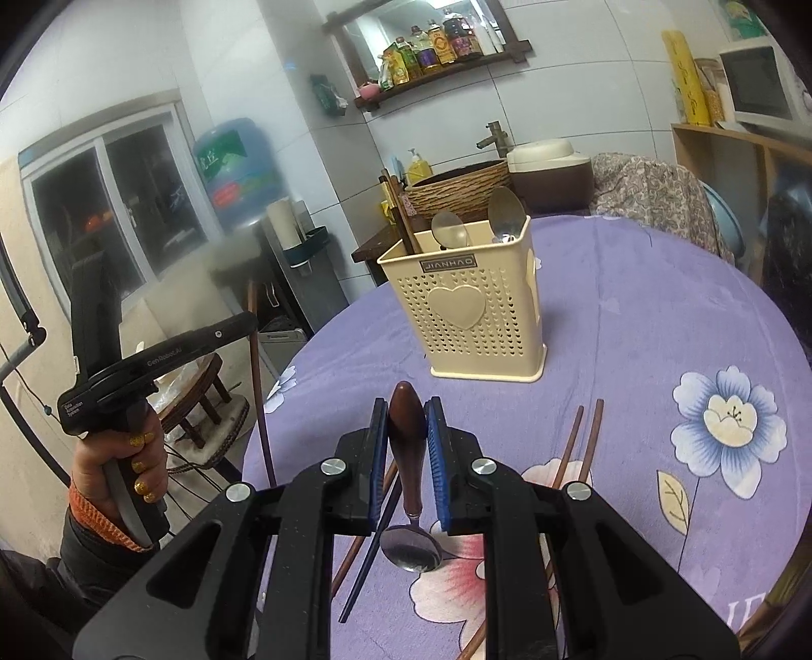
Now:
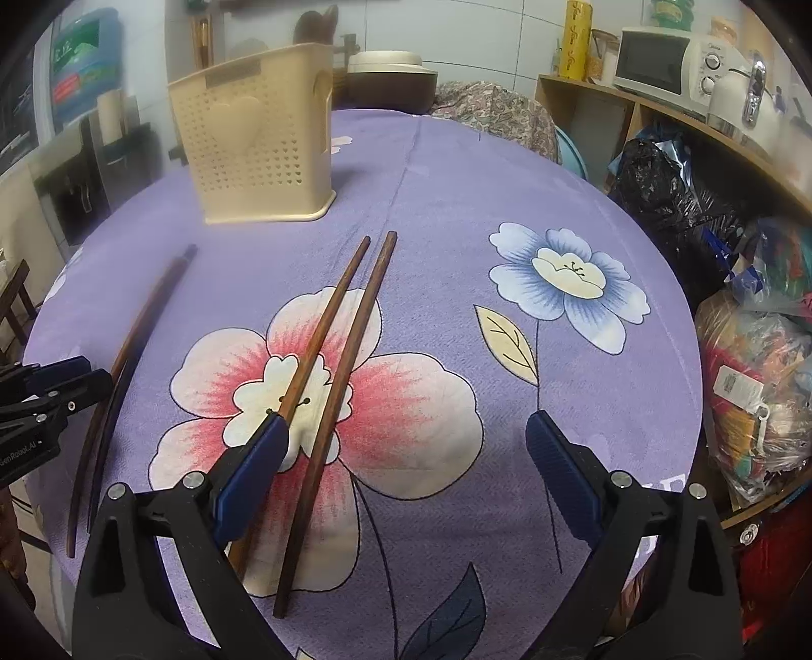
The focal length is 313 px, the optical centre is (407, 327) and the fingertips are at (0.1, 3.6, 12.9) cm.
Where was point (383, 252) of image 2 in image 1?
[594, 423]
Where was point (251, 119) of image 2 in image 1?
[474, 304]
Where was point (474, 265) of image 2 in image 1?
[661, 427]
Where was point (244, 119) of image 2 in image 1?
[467, 303]
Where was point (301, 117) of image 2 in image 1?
[520, 304]
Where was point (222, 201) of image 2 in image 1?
[449, 360]
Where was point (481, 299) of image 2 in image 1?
[663, 463]
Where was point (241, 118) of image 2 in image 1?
[464, 302]
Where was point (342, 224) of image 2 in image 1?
[559, 387]
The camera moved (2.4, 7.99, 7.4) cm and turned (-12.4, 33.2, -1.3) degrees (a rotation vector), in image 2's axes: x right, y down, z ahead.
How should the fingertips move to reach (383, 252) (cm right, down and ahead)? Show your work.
Match in image 1: (594, 423)
Lens distortion: too large to triangulate
Estimated depth: about 21.8 cm
Right of the camera = (x - centre x) * depth / focal length = (383 - 407) * 21.8 / 313 = -1.7 cm
Down from the camera = (y - centre y) * depth / focal length = (252 - 327) * 21.8 / 313 = -5.2 cm
From the fingertips = (right, down, depth) - fingertips = (-1.7, -5.2, 21.8) - (0.1, 3.6, 12.9) = (-1.8, -8.8, 8.9) cm
Would closing now pinch that exact spot? no
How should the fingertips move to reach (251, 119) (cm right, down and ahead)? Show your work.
Match in image 1: (474, 304)
Lens distortion: too large to triangulate
Estimated depth: about 18.0 cm
Right of the camera: about -12.1 cm
Down from the camera: about -16.1 cm
From the fingertips = (right, down, depth) - fingertips = (-12.1, -16.1, 18.0) - (0.1, 3.6, 12.9) = (-12.2, -19.7, 5.1) cm
Would closing now pinch that exact spot? no
